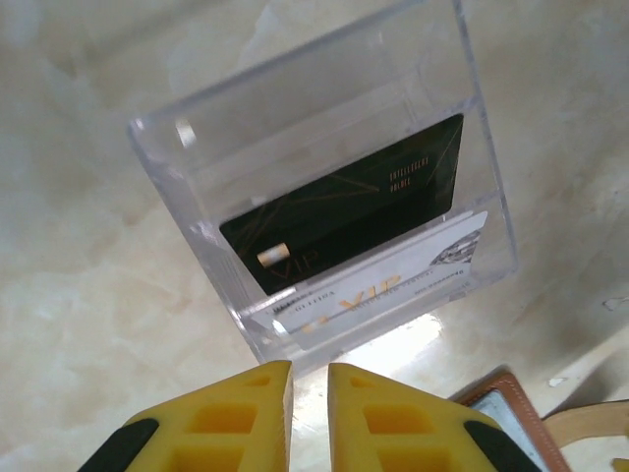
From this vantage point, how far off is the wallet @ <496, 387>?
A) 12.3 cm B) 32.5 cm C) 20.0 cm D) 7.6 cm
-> C
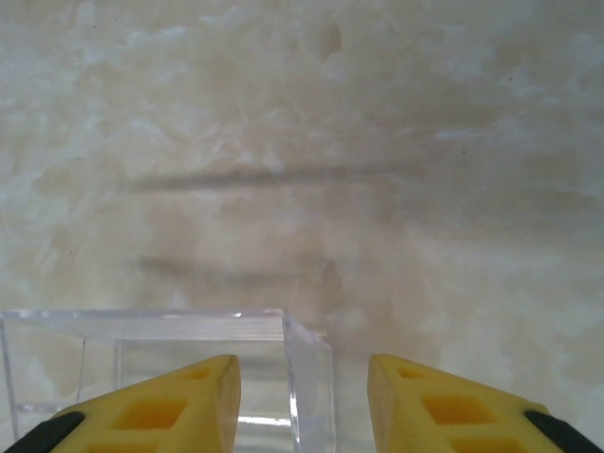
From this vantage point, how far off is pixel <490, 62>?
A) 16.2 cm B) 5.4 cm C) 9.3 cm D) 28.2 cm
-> A
